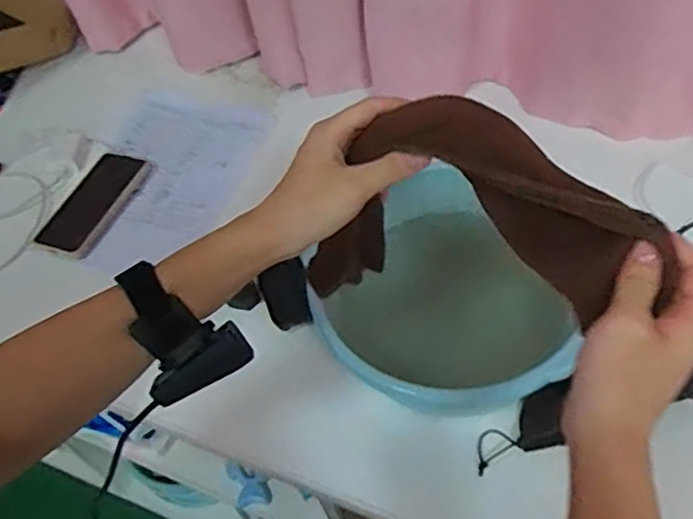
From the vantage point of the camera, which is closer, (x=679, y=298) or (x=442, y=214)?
(x=679, y=298)

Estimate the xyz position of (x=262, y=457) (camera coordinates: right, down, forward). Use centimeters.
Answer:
(-8.1, 19.2, 66.2)

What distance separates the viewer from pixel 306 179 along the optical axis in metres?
0.45

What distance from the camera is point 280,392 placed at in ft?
2.26

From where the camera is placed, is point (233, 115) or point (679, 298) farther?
point (233, 115)

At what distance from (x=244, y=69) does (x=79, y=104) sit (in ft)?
0.75

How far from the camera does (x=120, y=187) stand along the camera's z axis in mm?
848

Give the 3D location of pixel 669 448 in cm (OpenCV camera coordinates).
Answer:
(41.4, 24.3, 84.7)

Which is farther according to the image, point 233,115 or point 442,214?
point 233,115

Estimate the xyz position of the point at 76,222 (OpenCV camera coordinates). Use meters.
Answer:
(-0.318, -0.043, 0.820)

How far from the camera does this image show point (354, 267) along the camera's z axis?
52.9 centimetres

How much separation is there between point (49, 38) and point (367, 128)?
26.01 inches

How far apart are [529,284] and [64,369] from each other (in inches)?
18.39

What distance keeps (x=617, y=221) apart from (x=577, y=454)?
0.13 metres

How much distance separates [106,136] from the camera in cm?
91.9

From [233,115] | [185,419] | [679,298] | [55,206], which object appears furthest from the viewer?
[233,115]

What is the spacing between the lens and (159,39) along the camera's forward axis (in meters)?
1.02

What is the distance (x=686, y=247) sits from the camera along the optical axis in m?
0.37

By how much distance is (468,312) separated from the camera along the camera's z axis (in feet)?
2.34

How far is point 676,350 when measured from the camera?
35.0 centimetres

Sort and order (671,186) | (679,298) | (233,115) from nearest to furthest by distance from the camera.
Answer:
(679,298)
(671,186)
(233,115)

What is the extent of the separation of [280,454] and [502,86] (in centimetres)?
55.4

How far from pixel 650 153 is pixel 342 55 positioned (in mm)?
408
